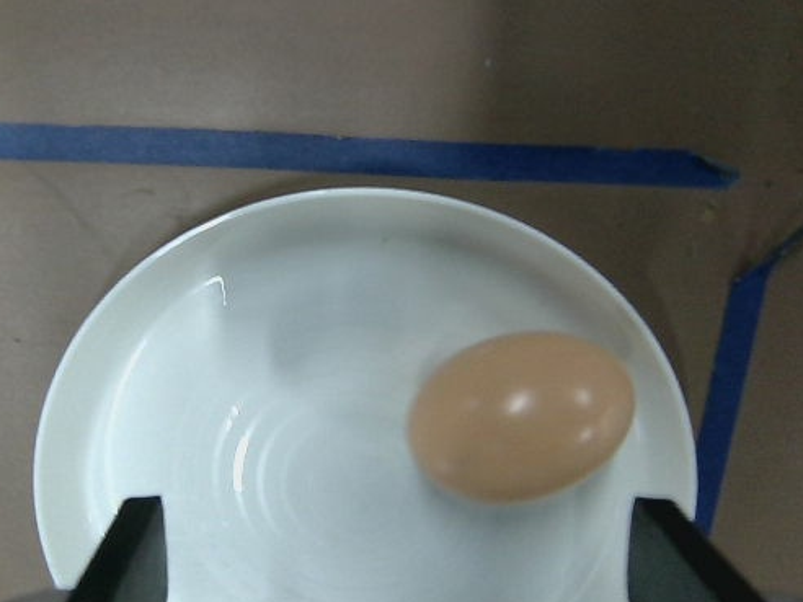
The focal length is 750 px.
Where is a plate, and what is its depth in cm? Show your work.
Pixel: (118, 353)
Edges: (39, 424), (689, 424)
Apparent size = 689 - 39 = 650 px
Actual size ≈ 17.9 cm
Depth = focal length · actual size / apparent size = 750 · 17.9 / 650 = 20.7 cm
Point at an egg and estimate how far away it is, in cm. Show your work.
Pixel: (519, 416)
Edges: (409, 435), (636, 398)
Apparent size = √((636 - 409)² + (435 - 398)²) = 230 px
Actual size ≈ 6.3 cm
Depth = focal length · actual size / apparent size = 750 · 6.3 / 230 = 20.5 cm
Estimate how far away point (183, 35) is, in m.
0.198
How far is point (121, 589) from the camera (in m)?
0.114
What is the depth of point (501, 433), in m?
0.212
